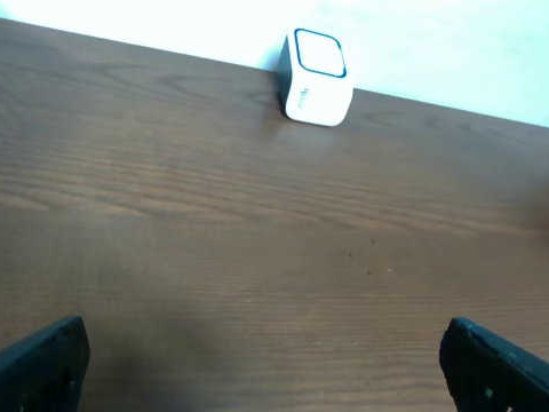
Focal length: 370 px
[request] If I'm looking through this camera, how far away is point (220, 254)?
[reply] Roughly 29.6 cm.
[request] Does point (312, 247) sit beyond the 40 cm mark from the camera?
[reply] no
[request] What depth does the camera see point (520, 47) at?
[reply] Somewhere near 67.6 cm.
